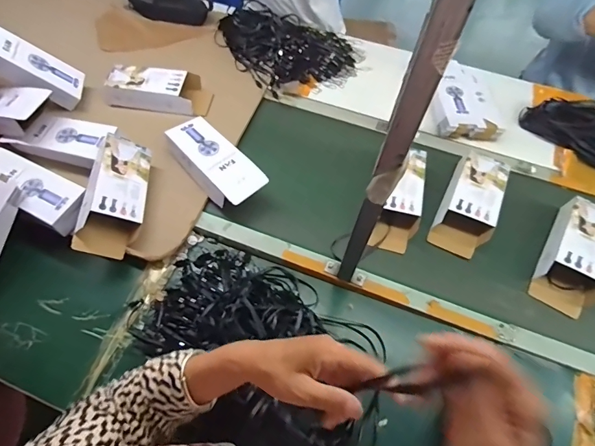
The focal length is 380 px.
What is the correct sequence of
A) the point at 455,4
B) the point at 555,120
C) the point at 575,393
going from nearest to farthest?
the point at 455,4 → the point at 575,393 → the point at 555,120

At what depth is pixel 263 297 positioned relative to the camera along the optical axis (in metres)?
0.71

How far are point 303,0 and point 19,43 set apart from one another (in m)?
0.76

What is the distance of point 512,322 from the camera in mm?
726

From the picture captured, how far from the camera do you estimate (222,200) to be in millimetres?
803

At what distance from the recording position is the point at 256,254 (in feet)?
2.62

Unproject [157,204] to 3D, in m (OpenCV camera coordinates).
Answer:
(-0.305, -0.041, 0.815)

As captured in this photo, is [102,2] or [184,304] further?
[102,2]

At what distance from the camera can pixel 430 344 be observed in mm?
258

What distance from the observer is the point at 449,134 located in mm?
959

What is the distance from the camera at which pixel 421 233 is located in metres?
0.84

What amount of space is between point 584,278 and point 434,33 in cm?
67.2

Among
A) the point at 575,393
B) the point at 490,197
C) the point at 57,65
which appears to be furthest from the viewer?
the point at 57,65

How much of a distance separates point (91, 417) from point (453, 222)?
0.74m

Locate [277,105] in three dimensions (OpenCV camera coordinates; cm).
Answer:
(-5.4, -31.4, 102.5)

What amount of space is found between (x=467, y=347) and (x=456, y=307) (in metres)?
0.54

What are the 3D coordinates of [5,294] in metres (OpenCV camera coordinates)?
(-0.569, 0.140, 0.714)

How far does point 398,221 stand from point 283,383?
0.58m

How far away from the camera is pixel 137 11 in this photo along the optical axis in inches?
47.15

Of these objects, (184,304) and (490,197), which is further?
(490,197)

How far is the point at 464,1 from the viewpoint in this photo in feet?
1.02

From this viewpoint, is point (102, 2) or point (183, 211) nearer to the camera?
point (183, 211)

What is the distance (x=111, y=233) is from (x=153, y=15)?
843 mm
